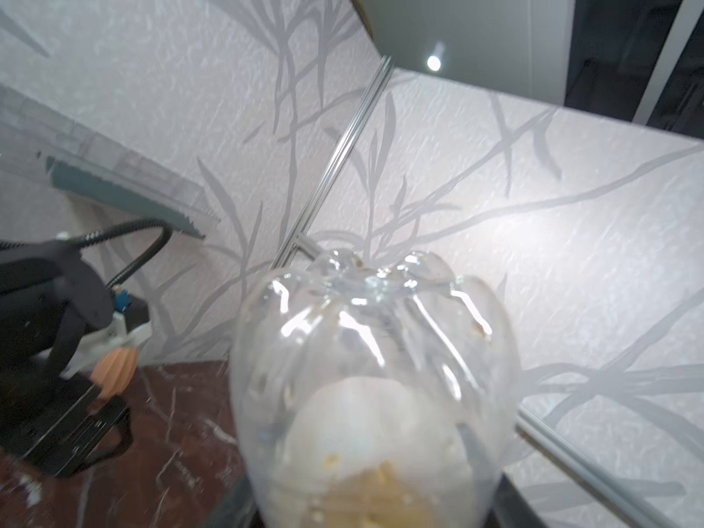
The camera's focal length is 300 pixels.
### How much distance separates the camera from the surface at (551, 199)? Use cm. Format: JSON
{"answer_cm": 59.5}

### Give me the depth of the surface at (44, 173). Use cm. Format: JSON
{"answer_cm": 50.5}

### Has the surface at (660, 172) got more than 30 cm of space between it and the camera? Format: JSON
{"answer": true}

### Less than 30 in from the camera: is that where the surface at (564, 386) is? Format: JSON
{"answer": true}

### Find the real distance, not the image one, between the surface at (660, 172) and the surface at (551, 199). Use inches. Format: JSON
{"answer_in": 6.7}

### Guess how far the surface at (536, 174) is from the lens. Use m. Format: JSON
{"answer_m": 0.619}

